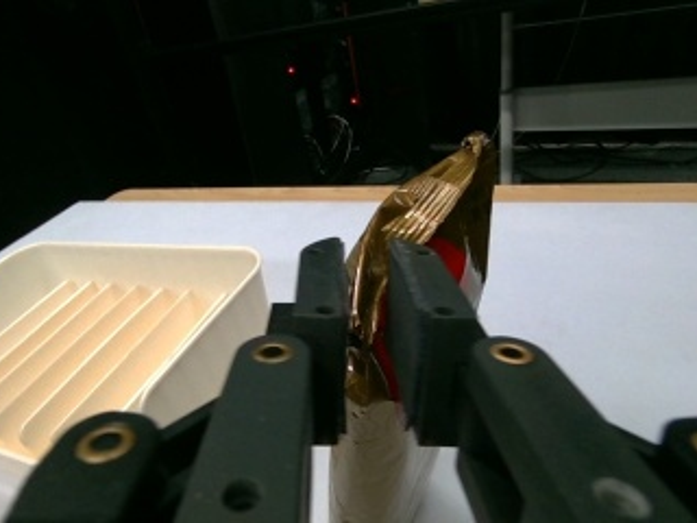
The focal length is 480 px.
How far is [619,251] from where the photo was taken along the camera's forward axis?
37.0 centimetres

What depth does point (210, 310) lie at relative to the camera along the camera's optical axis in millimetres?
315

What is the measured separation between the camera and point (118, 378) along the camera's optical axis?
0.870 feet

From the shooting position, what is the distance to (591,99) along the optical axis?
1532 mm

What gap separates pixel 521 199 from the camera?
46.7 centimetres

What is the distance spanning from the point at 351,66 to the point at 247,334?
192.2cm

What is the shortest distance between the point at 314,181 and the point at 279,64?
0.468m

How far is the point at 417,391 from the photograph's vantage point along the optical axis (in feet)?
0.264

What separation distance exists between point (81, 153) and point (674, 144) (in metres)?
2.030

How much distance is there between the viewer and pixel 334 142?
2013 mm

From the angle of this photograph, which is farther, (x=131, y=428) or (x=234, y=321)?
(x=234, y=321)

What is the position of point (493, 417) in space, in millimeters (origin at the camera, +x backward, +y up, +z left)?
(-63, -20, -19)

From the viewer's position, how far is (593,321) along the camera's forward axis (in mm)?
316

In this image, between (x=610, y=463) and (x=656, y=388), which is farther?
(x=656, y=388)

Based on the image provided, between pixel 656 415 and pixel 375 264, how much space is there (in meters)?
0.228

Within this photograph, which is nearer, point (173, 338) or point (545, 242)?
point (173, 338)

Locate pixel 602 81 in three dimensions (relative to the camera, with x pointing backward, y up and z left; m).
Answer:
(-1.508, 0.560, -0.788)

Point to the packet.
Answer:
(423, 205)
